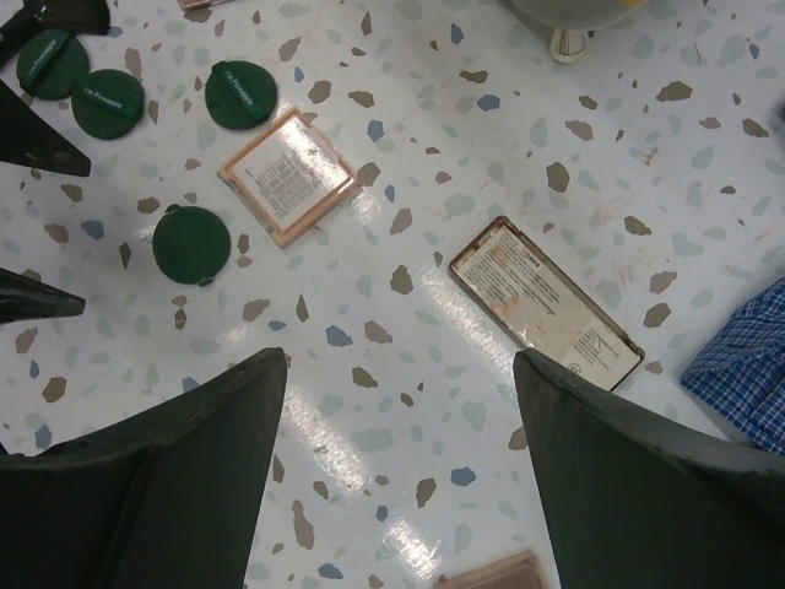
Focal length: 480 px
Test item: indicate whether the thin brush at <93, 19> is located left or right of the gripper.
Left
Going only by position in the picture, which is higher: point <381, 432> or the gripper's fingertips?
The gripper's fingertips
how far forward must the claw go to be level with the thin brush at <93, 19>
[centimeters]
30.1cm
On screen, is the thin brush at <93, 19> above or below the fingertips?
Above
